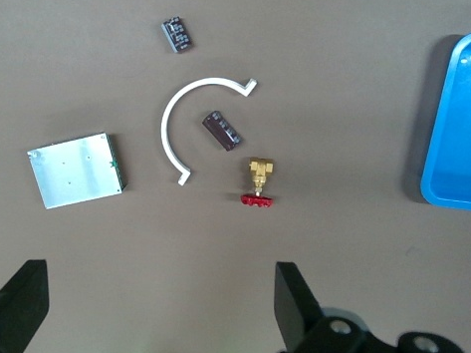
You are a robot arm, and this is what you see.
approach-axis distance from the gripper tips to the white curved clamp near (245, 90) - 0.427 m
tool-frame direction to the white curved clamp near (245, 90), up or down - up
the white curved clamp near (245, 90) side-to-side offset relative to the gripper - 0.100 m to the right
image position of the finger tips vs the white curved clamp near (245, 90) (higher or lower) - lower
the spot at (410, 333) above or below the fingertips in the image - below
